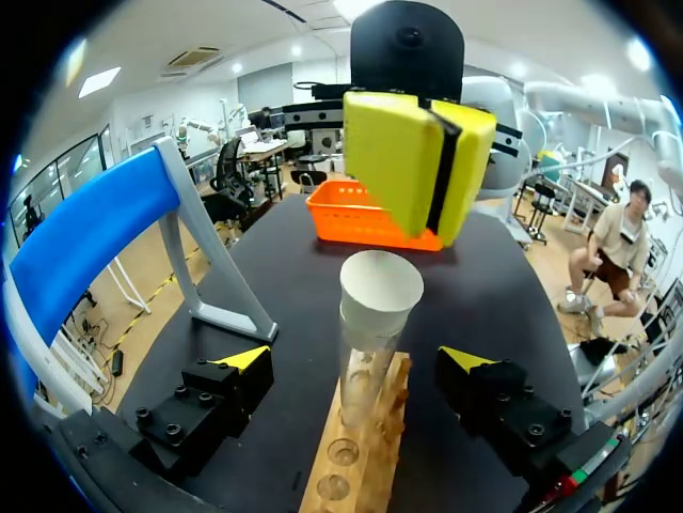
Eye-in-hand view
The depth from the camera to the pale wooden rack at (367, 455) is 16cm.
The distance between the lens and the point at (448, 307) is 33cm.
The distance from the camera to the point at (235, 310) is 33cm.
